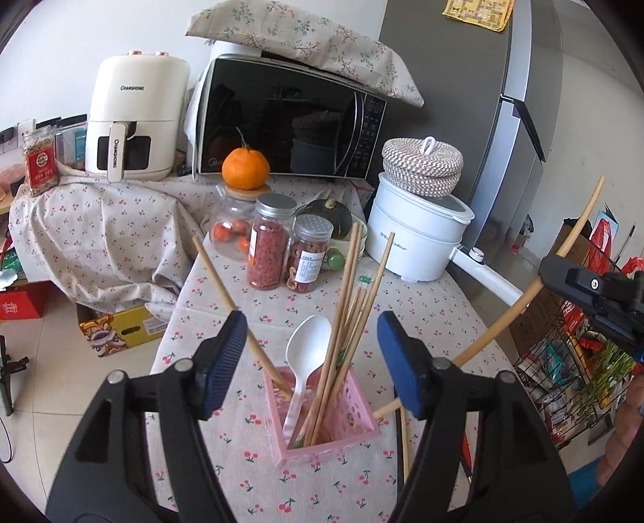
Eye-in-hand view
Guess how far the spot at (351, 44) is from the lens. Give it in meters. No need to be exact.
0.40 meters

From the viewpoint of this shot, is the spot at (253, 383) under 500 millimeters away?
yes

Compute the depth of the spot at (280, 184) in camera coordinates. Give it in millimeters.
599 millimeters

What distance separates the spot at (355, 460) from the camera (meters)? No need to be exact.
0.19 meters

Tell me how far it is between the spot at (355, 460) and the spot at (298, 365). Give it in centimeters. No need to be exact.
15 centimeters

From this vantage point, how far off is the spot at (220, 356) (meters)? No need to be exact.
0.08 meters

